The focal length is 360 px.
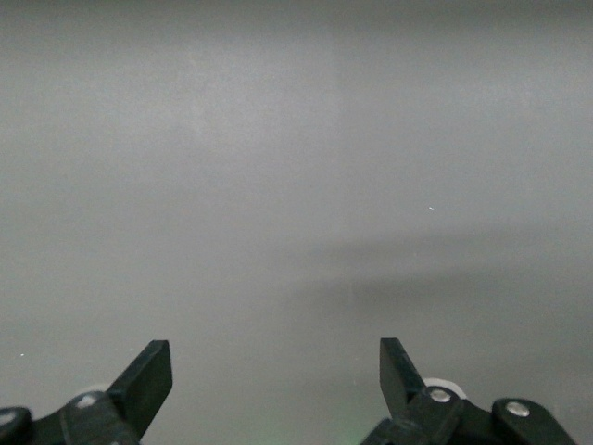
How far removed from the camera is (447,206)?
566 mm

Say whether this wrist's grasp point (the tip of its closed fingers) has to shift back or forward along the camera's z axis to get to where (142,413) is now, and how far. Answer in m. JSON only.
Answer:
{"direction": "back", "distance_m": 0.040}

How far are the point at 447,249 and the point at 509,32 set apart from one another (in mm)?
332

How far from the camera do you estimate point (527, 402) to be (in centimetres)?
9.8

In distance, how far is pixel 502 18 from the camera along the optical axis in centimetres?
51.6

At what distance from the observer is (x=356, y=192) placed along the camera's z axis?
1.841 ft

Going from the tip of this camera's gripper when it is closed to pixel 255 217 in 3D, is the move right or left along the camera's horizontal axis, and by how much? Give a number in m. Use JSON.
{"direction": "left", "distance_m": 0.059}

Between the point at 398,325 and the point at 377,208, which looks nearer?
the point at 377,208

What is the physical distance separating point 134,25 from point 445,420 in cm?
60.8

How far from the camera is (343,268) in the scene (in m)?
0.58

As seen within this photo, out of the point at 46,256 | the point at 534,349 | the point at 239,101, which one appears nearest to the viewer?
the point at 239,101

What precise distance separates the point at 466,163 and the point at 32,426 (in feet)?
1.92

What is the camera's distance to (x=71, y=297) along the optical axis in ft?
1.94

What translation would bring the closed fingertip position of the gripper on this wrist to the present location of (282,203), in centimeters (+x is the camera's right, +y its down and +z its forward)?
(-1.7, -9.8, 39.9)

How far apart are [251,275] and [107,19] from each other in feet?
1.42

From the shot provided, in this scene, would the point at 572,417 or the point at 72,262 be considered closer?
the point at 72,262

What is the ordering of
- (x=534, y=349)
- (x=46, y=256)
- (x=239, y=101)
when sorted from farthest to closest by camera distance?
1. (x=534, y=349)
2. (x=46, y=256)
3. (x=239, y=101)

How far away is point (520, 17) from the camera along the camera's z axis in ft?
1.69

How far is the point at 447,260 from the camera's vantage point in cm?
58.3

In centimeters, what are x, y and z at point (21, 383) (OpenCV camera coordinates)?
(-48.1, 27.2, 61.8)

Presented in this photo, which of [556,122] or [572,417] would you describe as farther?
[572,417]

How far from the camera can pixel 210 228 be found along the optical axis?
57.0cm

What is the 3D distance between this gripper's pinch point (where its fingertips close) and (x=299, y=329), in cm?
45.3

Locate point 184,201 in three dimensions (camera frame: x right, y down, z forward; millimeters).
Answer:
(-179, -39, 562)

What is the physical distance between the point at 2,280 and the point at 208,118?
0.43m

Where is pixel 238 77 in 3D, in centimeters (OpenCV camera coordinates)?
(-9.0, -22.0, 52.8)

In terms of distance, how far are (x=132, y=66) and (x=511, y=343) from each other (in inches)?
29.72
